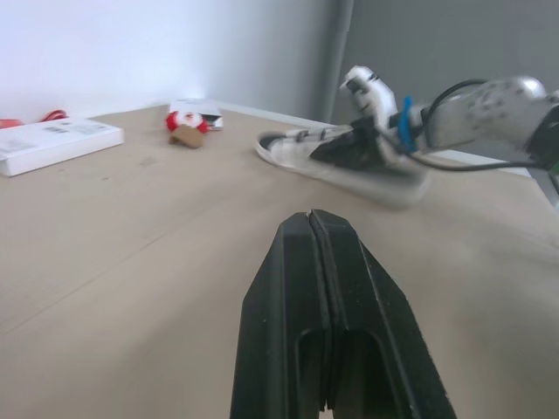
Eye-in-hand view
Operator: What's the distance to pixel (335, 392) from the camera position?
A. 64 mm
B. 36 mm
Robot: A
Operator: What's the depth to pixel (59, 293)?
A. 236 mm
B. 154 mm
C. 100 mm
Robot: A
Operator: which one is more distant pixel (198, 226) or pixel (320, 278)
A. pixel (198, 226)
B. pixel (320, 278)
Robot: A
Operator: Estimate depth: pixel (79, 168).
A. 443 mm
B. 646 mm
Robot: A
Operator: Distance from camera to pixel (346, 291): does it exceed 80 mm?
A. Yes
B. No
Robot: B
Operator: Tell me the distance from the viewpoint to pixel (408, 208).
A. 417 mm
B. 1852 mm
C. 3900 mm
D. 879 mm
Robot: A
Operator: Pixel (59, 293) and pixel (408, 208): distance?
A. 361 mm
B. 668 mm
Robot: A
